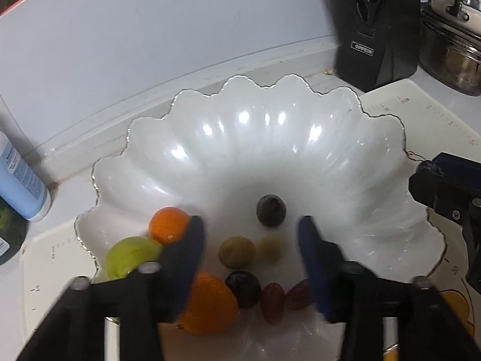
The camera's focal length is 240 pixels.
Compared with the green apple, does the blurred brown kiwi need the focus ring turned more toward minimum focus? no
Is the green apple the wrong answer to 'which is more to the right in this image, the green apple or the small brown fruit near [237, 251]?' yes
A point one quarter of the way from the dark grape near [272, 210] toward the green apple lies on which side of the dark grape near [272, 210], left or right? left
